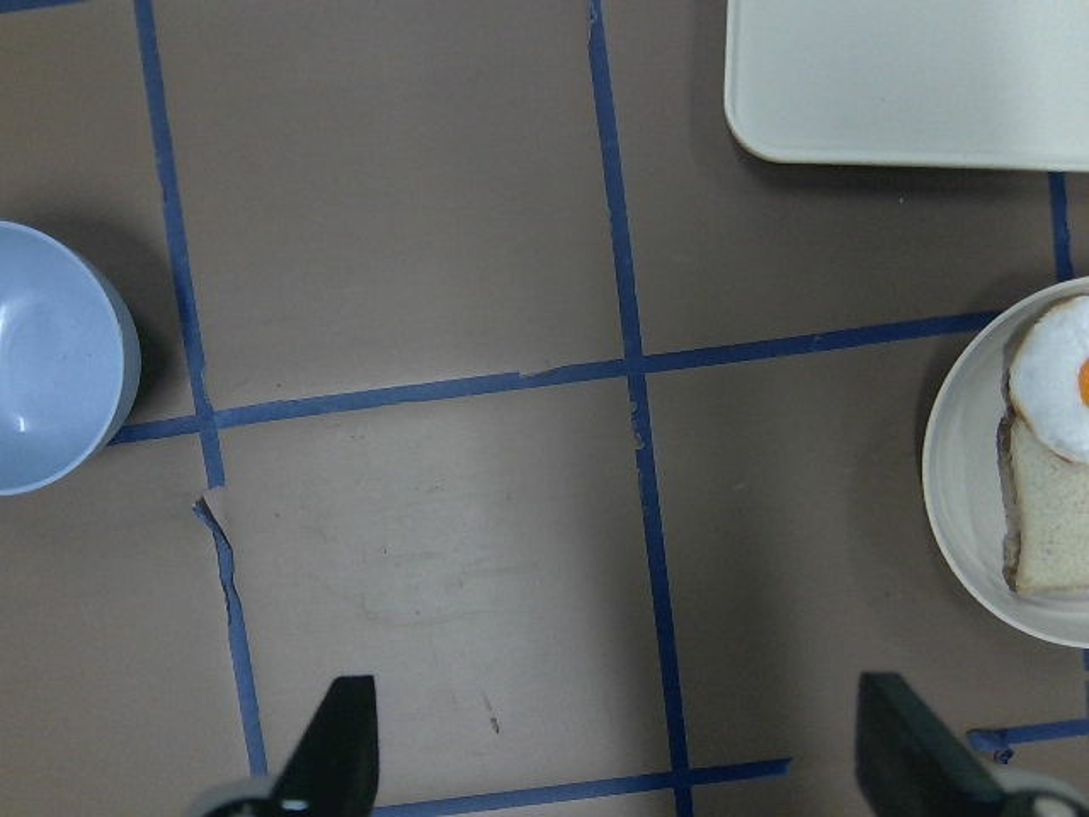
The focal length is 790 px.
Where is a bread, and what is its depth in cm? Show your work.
Position in the image: (1049, 485)
Edge pixels: (1044, 445), (1050, 591)
Size in the image = √((1050 − 1044)² + (591 − 445)²) = 146 px
Actual size ≈ 7.9 cm
Depth = focal length × actual size / size in the image = 790 × 7.9 / 146 = 42.7 cm
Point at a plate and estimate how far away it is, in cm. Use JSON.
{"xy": [962, 489], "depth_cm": 43.4}
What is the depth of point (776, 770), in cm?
45.2
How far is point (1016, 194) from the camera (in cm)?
42.9
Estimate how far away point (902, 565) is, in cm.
44.4
